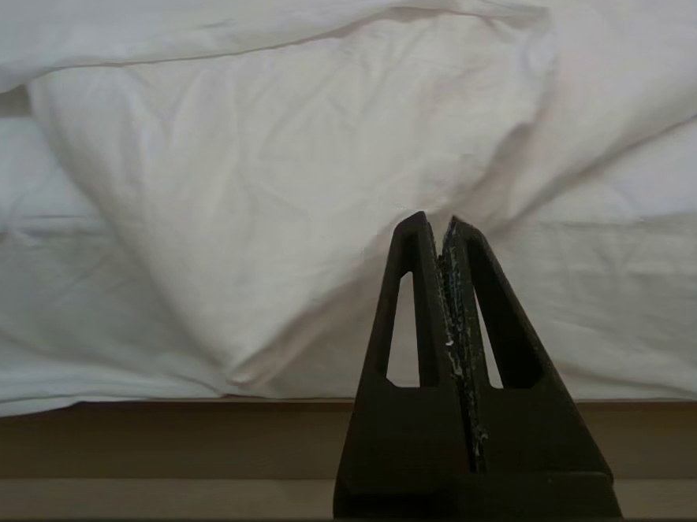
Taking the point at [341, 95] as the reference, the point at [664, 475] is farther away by 36.2 cm.
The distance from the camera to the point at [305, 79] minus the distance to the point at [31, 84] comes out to -10.2 cm.
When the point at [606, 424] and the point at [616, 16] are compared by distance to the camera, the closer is the point at [616, 16].
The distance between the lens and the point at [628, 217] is 41.4 cm.
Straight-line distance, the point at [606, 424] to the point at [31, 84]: 76.3 cm.
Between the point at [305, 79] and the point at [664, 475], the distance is 77.0 cm.
